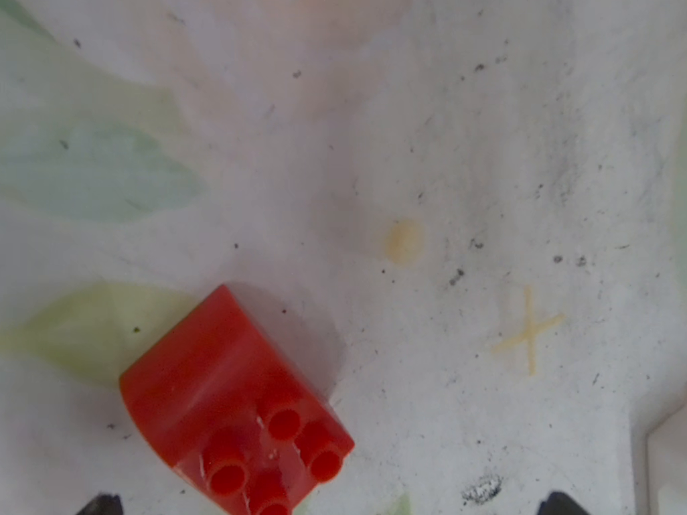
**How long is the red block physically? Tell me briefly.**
close to 0.051 meters

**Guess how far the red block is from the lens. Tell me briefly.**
0.100 meters from the camera.

